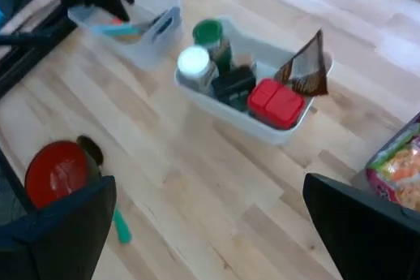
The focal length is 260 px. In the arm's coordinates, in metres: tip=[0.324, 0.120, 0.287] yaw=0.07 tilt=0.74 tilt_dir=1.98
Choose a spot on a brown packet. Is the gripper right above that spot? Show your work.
Brown packet: pixel (306, 65)
Spot straight below the gripper: (260, 222)
Error right in the picture ≈ 0.081 m
Error up in the picture ≈ 0.194 m
Picture right, in the arm's axes = (cos(yaw), sin(yaw)) = (cos(0.07), sin(0.07)) = (0.998, 0.070)
Picture up, in the arm's axes = (-sin(yaw), cos(yaw)) = (-0.070, 0.998)
Move = error right × picture right + error up × picture up = 0.081 × (0.998, 0.070) + 0.194 × (-0.070, 0.998) = (0.067, 0.199) m
New position = tip + move = (0.324, 0.120) + (0.067, 0.199) = (0.391, 0.319) m
Length of the move = √(0.067² + 0.199²) = 0.210 m
Lined up (within 0.02 m)? 0.210 ≥ 0.02, so no
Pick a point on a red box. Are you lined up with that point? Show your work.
Red box: pixel (275, 103)
Spot straight below the gripper: (260, 222)
Error right in the picture ≈ 0.036 m
Error up in the picture ≈ 0.141 m
Picture right, in the arm's axes = (cos(yaw), sin(yaw)) = (cos(0.07), sin(0.07)) = (0.998, 0.070)
Picture up, in the arm's axes = (-sin(yaw), cos(yaw)) = (-0.070, 0.998)
Move = error right × picture right + error up × picture up = 0.036 × (0.998, 0.070) + 0.141 × (-0.070, 0.998) = (0.026, 0.143) m
New position = tip + move = (0.324, 0.120) + (0.026, 0.143) = (0.350, 0.263) m
Length of the move = √(0.026² + 0.143²) = 0.145 m
Lined up (within 0.02 m)? 0.145 ≥ 0.02, so no
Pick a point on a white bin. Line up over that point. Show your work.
White bin: pixel (227, 115)
Spot straight below the gripper: (260, 222)
Error right in the picture ≈ -0.033 m
Error up in the picture ≈ 0.150 m
Picture right, in the arm's axes = (cos(yaw), sin(yaw)) = (cos(0.07), sin(0.07)) = (0.998, 0.070)
Picture up, in the arm's axes = (-sin(yaw), cos(yaw)) = (-0.070, 0.998)
Move = error right × picture right + error up × picture up = -0.033 × (0.998, 0.070) + 0.150 × (-0.070, 0.998) = (-0.043, 0.147) m
New position = tip + move = (0.324, 0.120) + (-0.043, 0.147) = (0.281, 0.267) m
Length of the move = √((-0.043)² + 0.147²) = 0.153 m
Lined up to begin with (within 0.02 m)? 0.153 ≥ 0.02, so no
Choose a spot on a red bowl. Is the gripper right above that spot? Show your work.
Red bowl: pixel (59, 175)
Spot straight below the gripper: (260, 222)
Error right in the picture ≈ -0.315 m
Error up in the picture ≈ 0.074 m
Picture right, in the arm's axes = (cos(yaw), sin(yaw)) = (cos(0.07), sin(0.07)) = (0.998, 0.070)
Picture up, in the arm's axes = (-sin(yaw), cos(yaw)) = (-0.070, 0.998)
Move = error right × picture right + error up × picture up = -0.315 × (0.998, 0.070) + 0.074 × (-0.070, 0.998) = (-0.320, 0.052) m
New position = tip + move = (0.324, 0.120) + (-0.320, 0.052) = (0.004, 0.172) m
Length of the move = √((-0.320)² + 0.052²) = 0.324 m
Lined up (within 0.02 m)? 0.324 ≥ 0.02, so no
